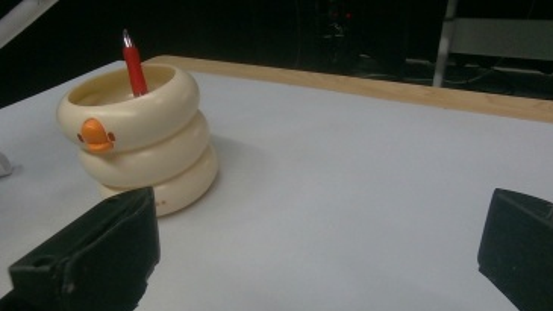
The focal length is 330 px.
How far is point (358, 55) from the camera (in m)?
2.083
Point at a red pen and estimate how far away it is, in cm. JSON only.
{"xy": [129, 50], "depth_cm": 26.3}
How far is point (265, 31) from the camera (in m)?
1.536
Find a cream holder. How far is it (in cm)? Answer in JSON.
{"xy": [141, 135], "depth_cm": 22.1}
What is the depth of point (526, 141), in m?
0.297
